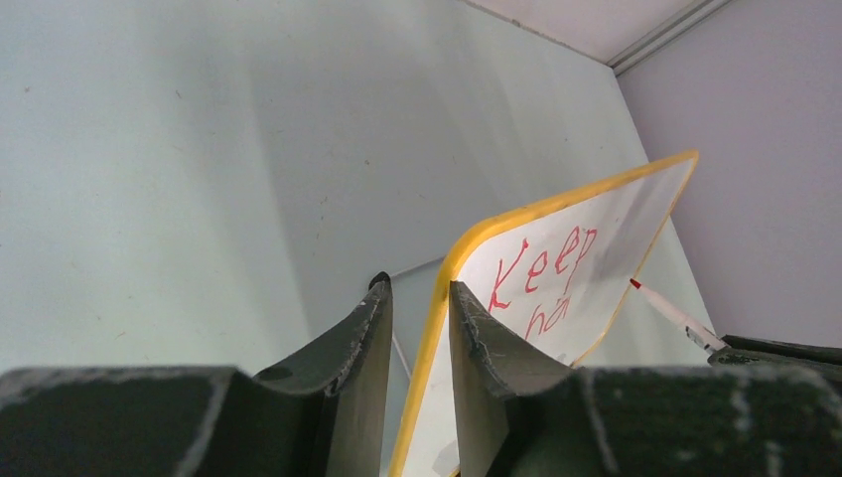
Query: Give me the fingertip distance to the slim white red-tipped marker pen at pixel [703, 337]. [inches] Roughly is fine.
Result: Approximately 7 inches.
